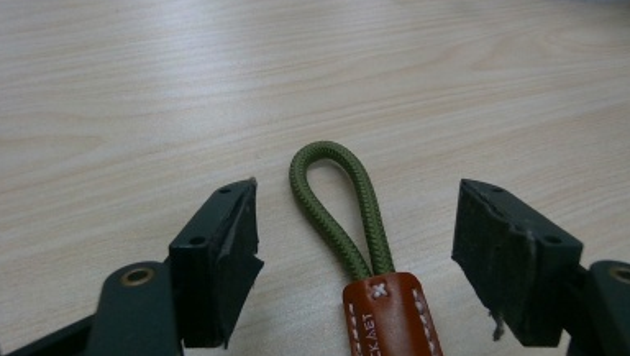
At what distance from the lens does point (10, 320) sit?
10.7 centimetres

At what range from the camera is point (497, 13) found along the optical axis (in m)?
0.26

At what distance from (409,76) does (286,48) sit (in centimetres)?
7.4

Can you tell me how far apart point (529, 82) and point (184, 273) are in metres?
0.22

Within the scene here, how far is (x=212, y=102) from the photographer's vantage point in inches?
6.96

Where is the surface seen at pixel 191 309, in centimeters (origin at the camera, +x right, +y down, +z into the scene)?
(-2.3, 2.4, 6.6)

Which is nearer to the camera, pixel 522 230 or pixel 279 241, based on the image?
pixel 522 230

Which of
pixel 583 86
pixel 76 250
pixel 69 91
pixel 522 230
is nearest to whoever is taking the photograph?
pixel 522 230

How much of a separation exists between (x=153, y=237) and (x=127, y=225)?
0.037 ft

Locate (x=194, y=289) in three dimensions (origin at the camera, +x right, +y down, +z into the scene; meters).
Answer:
(-0.022, 0.020, 0.065)

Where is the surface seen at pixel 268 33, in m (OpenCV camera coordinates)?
(-0.029, -0.090, 0.224)

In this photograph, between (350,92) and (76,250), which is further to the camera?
(350,92)

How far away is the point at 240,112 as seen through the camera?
0.567 ft

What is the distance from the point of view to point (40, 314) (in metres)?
0.11

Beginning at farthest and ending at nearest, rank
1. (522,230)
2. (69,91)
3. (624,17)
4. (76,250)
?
1. (624,17)
2. (69,91)
3. (76,250)
4. (522,230)

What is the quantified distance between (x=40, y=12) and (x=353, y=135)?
0.21 meters

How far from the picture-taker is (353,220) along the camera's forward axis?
0.14m

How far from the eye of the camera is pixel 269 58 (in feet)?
0.68

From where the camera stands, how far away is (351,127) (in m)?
0.17

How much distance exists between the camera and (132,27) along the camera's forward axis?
22.0 centimetres

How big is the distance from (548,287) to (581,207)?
0.348 ft

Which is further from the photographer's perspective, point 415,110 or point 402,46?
point 402,46

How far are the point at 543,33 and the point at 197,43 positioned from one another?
0.776 ft
